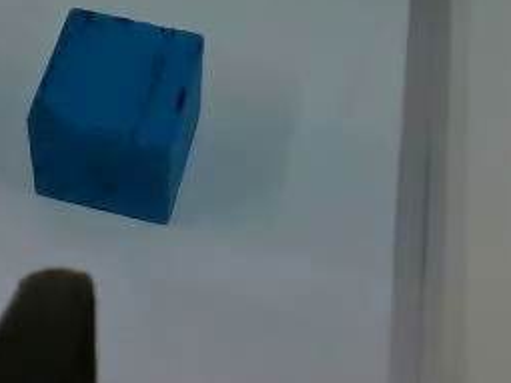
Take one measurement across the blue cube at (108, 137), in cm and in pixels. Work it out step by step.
Actual size: about 6.5 cm
Endpoints: (92, 206), (136, 23)
Apparent size = sqrt((136 - 92)^2 + (206 - 23)^2) = 188 px
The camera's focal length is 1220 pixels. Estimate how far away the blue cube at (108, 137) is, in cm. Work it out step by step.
Depth = focal length * actual size / apparent size = 1220 * 6.5 / 188 = 42.2 cm
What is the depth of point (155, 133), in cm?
38.7
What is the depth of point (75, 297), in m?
0.11
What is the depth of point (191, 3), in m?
0.49
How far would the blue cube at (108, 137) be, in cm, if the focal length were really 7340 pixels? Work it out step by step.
Depth = focal length * actual size / apparent size = 7340 * 6.5 / 188 = 253.8 cm
